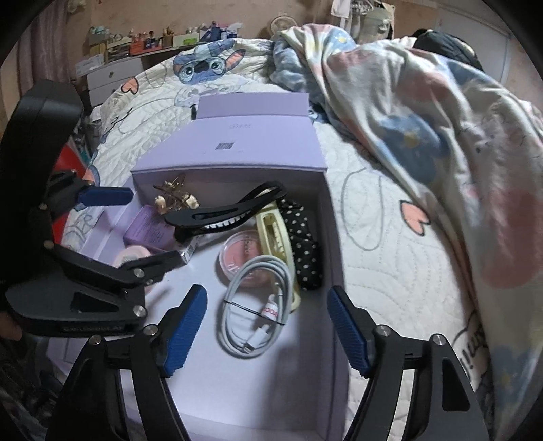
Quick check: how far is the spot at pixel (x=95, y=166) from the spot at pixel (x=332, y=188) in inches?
roughly 15.2 inches
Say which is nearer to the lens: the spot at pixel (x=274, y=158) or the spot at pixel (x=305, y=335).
the spot at pixel (x=305, y=335)
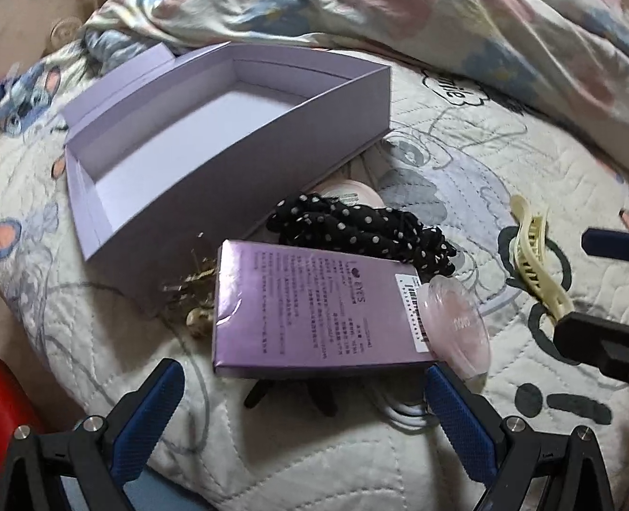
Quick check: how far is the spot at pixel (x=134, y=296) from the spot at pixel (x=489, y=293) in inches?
roughly 7.7 inches
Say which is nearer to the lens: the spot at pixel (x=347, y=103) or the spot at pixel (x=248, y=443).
the spot at pixel (x=248, y=443)
